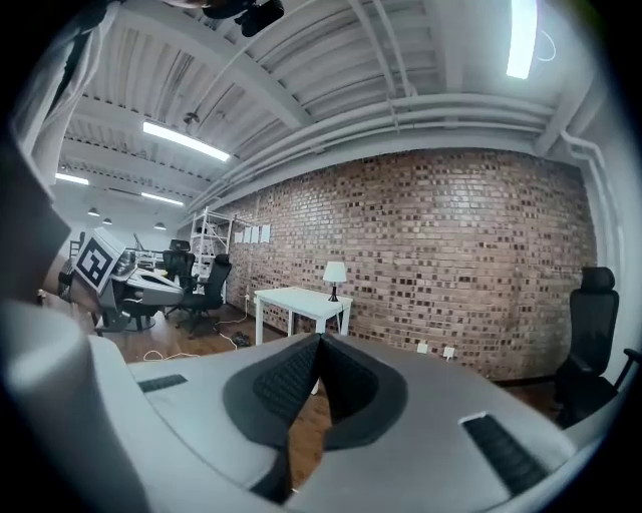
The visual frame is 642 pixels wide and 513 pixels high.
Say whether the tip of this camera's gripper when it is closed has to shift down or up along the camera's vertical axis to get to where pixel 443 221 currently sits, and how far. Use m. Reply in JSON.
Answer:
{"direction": "up", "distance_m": 0.359}

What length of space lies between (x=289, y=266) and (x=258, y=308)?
0.70 meters

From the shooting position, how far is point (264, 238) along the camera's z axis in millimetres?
2219

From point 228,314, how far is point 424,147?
3547mm

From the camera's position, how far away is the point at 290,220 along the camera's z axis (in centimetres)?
197.9

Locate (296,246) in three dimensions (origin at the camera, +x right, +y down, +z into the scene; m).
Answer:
(-0.310, -0.124, 1.881)

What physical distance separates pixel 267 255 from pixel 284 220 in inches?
22.78

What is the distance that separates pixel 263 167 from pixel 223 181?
112.1 centimetres

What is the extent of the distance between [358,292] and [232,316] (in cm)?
209.6

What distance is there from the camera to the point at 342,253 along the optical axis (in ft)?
5.12

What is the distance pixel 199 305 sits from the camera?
1.49 m

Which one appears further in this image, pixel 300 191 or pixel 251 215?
pixel 251 215

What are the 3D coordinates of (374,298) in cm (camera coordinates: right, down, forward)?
(51.0, 39.3, 135.3)

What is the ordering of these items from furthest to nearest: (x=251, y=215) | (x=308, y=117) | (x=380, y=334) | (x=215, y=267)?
1. (x=251, y=215)
2. (x=215, y=267)
3. (x=308, y=117)
4. (x=380, y=334)

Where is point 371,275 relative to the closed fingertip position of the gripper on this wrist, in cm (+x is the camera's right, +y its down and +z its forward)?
(49.2, 12.3, 128.2)

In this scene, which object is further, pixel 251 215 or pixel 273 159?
pixel 251 215

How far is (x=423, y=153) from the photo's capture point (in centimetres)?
117.5

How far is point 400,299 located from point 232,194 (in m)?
3.73

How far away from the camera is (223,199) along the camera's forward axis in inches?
128.46

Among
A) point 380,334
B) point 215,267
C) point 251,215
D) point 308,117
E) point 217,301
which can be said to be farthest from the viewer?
point 251,215

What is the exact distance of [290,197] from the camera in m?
2.02

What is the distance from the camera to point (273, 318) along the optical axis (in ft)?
6.54

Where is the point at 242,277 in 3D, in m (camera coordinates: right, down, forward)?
(-1.385, 0.358, 2.458)

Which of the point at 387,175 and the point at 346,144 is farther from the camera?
the point at 346,144

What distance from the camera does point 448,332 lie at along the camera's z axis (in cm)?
97.1

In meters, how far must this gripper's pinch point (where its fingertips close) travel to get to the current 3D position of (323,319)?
0.97

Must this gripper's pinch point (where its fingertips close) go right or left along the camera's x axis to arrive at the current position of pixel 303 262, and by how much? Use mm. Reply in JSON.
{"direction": "left", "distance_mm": 205}
